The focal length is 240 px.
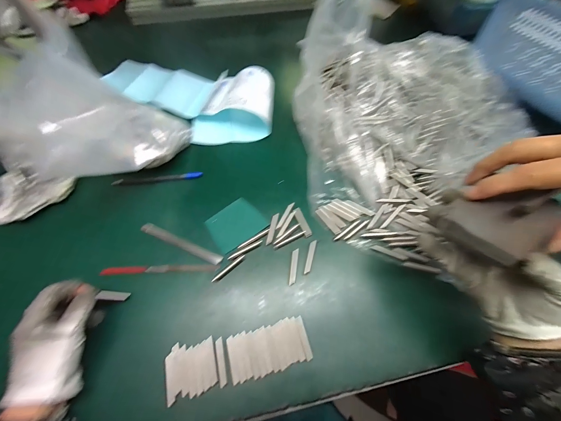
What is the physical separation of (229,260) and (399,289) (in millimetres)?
240

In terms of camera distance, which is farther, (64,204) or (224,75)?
(224,75)

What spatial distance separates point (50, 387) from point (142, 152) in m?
0.29

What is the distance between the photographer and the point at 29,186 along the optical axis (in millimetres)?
388

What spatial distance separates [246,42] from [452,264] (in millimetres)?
818

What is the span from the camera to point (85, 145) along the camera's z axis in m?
0.28

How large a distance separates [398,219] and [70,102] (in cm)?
47.9

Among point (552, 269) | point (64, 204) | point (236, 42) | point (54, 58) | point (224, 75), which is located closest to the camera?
point (552, 269)

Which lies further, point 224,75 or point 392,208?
point 224,75

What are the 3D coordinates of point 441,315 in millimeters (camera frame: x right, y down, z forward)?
(212, 138, 312)

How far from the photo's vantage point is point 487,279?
242 mm

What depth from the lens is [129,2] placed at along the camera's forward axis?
62.9 cm

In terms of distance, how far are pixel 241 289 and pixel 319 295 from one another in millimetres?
107

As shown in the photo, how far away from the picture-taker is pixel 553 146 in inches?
7.71

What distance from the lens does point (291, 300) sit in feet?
1.04

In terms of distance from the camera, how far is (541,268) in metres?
0.19

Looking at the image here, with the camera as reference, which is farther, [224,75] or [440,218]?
[224,75]

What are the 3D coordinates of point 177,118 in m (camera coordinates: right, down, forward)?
(-0.193, -0.173, 0.446)

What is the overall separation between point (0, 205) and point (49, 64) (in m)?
0.26

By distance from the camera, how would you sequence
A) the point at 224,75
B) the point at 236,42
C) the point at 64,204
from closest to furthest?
the point at 64,204
the point at 224,75
the point at 236,42

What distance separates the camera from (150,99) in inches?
18.69

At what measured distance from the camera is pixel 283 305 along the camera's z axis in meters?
0.31

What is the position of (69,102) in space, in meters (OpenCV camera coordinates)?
(-0.268, -0.137, 0.302)
